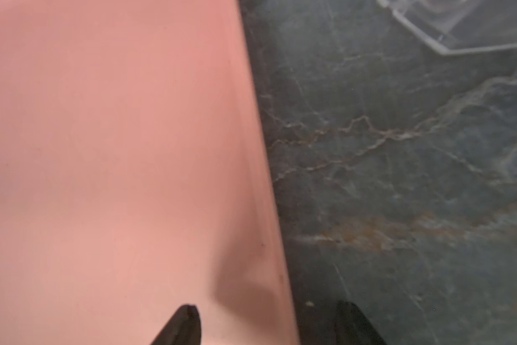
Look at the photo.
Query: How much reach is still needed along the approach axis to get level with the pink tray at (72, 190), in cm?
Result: 3.9 centimeters
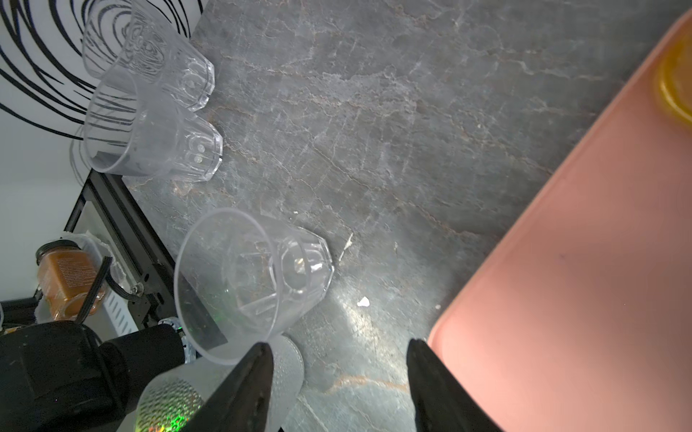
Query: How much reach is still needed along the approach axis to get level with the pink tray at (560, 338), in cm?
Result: 3.6 centimeters
